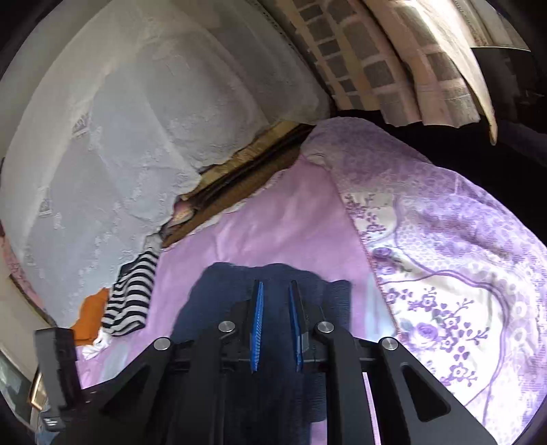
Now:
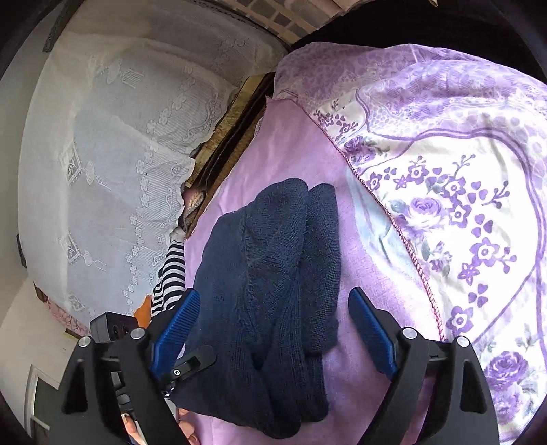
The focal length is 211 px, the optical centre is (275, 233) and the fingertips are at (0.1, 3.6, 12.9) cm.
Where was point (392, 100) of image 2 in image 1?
[425, 223]
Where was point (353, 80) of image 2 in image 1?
[392, 182]
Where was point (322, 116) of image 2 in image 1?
[352, 203]
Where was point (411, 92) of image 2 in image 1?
[443, 224]
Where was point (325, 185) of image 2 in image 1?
[346, 282]
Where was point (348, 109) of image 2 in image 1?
[382, 212]
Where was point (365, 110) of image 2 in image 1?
[398, 220]
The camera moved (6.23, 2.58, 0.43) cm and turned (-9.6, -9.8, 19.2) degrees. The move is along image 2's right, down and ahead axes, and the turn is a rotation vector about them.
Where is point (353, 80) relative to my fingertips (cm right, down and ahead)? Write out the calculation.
In image 1: (392, 182)
Lens distortion: significant, but it mostly cancels in the depth
With the camera's turn undone = (392, 182) rotated by (9.6, 9.8, -19.2) degrees = (420, 84)
Disparity in x = 420 - 353 = 67 px
Pixels from centre = 420 - 275 = 145 px
Depth = (focal length · move right - pixels from centre · move ahead) / disparity = (211 · 6.23 - 145 · 0.43) / 67 = (1314.53 - 62.35) / 67 = 1252.18 / 67 = 18.7 cm
Right of the camera ≈ 9.2 cm
Down from the camera ≈ -17.9 cm
Offset = (right, down, depth) - fingertips = (9.2, -17.9, 18.7) - (0.1, 3.6, 12.9) = (9.1, -21.5, 5.8) cm
Between the fingers? no
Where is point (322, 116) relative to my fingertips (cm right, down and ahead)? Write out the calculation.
In image 1: (352, 203)
Lens distortion: significant, but it mostly cancels in the depth
With the camera's turn undone = (352, 203) rotated by (9.6, 9.8, -19.2) degrees = (378, 128)
Disparity in x = 378 - 322 = 56 px
Pixels from centre = 378 - 275 = 103 px
Depth = (focal length · move right - pixels from centre · move ahead) / disparity = (211 · 6.23 - 103 · 0.43) / 56 = (1314.53 - 44.29) / 56 = 1270.24 / 56 = 22.7 cm
Right of the camera ≈ 5.8 cm
Down from the camera ≈ -14.4 cm
Offset = (right, down, depth) - fingertips = (5.8, -14.4, 22.7) - (0.1, 3.6, 12.9) = (5.7, -18.0, 9.8) cm
Between the fingers? no
